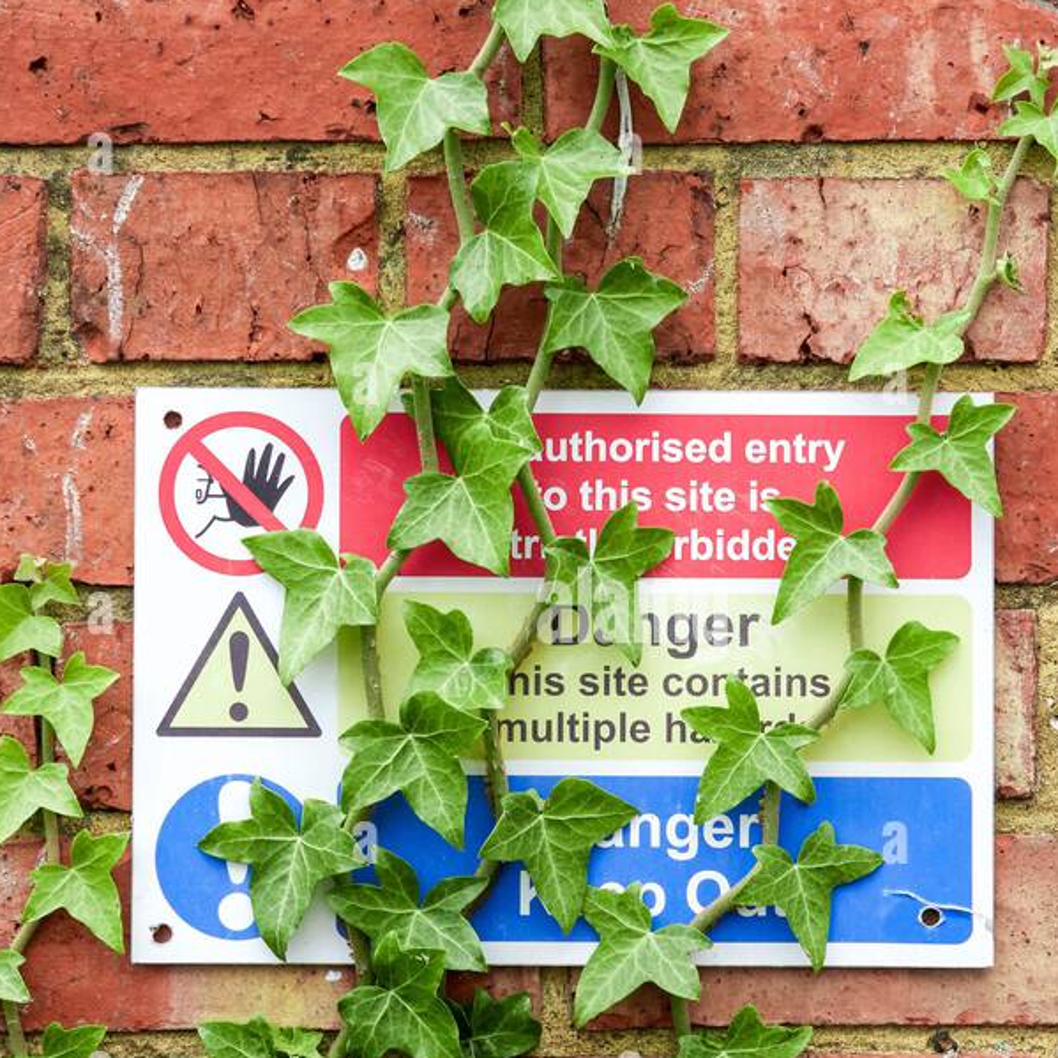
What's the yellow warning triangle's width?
4.9 cm
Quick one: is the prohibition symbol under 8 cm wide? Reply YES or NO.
YES
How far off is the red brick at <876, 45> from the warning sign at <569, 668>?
24.1 cm
